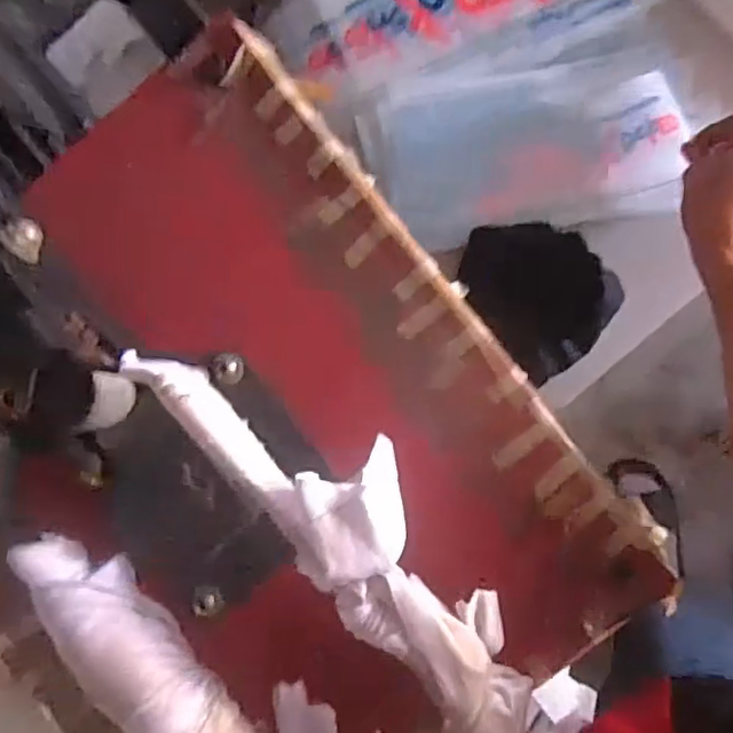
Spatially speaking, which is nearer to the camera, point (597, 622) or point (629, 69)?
point (597, 622)

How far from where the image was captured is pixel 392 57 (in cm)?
60.1

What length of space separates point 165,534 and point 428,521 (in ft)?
0.556

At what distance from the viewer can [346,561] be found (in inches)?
12.79

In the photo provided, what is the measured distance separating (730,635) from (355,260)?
18.19 inches

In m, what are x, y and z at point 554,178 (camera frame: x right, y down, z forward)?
(0.164, -0.162, 0.587)

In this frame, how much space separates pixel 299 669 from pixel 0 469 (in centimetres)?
20.8

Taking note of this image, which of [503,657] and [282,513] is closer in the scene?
[282,513]

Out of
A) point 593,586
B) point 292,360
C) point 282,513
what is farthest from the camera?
point 292,360

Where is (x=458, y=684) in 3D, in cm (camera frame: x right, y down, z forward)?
(4.5, 15.7, 32.9)

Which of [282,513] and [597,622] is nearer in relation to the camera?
[282,513]

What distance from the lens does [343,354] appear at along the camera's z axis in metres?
0.459

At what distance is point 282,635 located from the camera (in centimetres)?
44.4

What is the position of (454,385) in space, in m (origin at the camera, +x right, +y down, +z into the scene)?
(0.057, 0.013, 0.436)

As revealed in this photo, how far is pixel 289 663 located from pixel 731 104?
1.823 ft

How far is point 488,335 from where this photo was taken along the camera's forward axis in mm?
438

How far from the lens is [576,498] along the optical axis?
0.421 metres

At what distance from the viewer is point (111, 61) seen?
677 mm

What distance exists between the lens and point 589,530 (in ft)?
1.368

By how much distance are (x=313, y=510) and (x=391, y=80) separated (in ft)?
1.371

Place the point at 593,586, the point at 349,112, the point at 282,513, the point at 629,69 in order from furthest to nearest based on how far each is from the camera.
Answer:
the point at 349,112
the point at 629,69
the point at 593,586
the point at 282,513

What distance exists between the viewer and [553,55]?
56.7 cm

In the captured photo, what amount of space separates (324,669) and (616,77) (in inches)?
19.71
